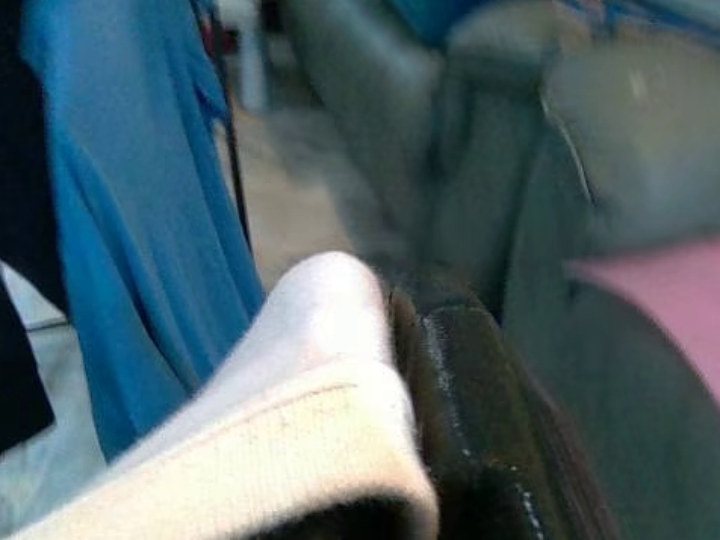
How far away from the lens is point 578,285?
2.198ft

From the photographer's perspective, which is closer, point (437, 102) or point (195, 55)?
point (195, 55)

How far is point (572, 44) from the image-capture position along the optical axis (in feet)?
2.436

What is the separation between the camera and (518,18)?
2.671 feet

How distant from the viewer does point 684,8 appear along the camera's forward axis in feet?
2.629

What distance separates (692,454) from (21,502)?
872 mm

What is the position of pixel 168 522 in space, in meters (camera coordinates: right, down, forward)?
(-0.022, 0.029, 0.069)

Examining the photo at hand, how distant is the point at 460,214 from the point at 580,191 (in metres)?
0.317

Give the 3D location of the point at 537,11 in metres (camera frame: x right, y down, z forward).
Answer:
(0.233, -0.340, 0.812)

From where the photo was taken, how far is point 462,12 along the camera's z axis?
0.936 m

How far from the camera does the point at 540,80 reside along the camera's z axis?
2.450ft

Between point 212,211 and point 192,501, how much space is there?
54.2cm

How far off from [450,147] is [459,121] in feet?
0.161

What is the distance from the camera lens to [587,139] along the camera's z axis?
0.652m

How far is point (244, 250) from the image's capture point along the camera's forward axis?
0.647 meters

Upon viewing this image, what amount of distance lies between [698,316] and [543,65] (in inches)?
13.91

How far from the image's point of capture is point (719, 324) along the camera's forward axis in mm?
560

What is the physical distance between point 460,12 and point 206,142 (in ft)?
1.807

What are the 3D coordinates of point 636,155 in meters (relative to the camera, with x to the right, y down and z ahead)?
(0.280, -0.117, 0.630)
